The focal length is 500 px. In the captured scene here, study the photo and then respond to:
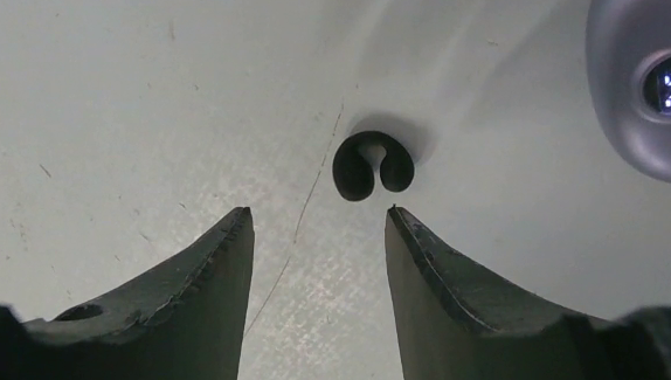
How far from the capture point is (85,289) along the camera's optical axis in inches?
10.73

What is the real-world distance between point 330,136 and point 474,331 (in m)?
0.12

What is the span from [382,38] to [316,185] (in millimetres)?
62

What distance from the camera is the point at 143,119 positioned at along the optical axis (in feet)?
0.64

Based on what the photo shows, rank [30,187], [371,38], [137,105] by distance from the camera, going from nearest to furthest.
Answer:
[371,38] < [137,105] < [30,187]

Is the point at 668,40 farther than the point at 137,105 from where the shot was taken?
No

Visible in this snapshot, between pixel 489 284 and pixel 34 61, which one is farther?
pixel 34 61

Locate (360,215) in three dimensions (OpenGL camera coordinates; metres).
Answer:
(0.009, -0.009, -0.190)

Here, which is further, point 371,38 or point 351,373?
point 351,373

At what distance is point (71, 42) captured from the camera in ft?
0.61

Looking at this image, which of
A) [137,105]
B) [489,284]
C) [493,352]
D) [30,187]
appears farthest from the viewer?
[30,187]

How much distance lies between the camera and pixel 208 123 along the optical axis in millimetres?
186

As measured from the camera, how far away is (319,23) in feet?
0.50

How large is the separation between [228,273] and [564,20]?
0.355ft

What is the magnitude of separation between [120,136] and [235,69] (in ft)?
0.22

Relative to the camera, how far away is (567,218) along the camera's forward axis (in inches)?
6.51

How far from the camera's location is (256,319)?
24.2cm

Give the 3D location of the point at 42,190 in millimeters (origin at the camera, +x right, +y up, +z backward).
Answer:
(-141, 0, -238)

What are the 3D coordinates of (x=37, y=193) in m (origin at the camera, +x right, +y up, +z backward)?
(-0.145, -0.002, -0.240)

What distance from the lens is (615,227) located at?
0.16 metres

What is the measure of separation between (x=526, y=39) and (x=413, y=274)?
78mm

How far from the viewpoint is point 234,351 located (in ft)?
0.38

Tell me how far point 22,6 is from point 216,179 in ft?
0.32
